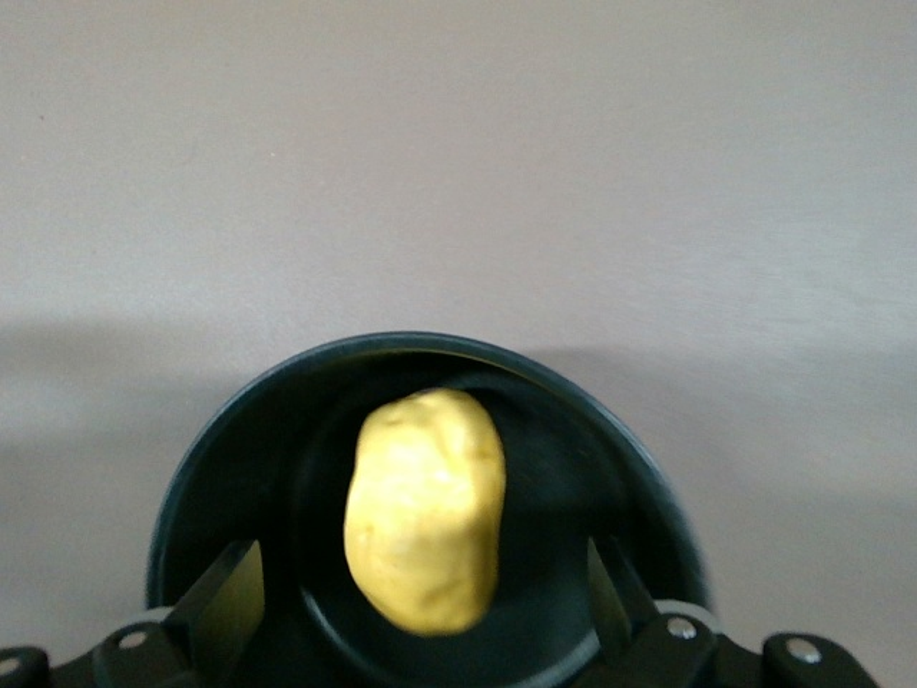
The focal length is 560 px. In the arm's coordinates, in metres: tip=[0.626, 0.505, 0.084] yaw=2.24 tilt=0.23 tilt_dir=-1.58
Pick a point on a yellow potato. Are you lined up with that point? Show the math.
Yellow potato: at (424, 498)
Going straight down, the gripper lands at: (433, 537)
Error right in the picture ≈ -0.003 m
Error up in the picture ≈ 0.012 m
Picture right, in the arm's axes = (cos(yaw), sin(yaw)) = (cos(2.24), sin(2.24)) = (-0.620, 0.784)
Picture up, in the arm's axes = (-sin(yaw), cos(yaw)) = (-0.784, -0.620)
Move = error right * picture right + error up * picture up = -0.003 * (-0.620, 0.784) + 0.012 * (-0.784, -0.620) = (-0.008, -0.010) m
Target = tip + move = (0.626, 0.505) + (-0.008, -0.010) = (0.618, 0.495) m
Length of the move = sqrt((-0.008)^2 + (-0.010)^2) = 0.013 m
Lined up (within 0.02 m)? 0.013 < 0.02, so yes
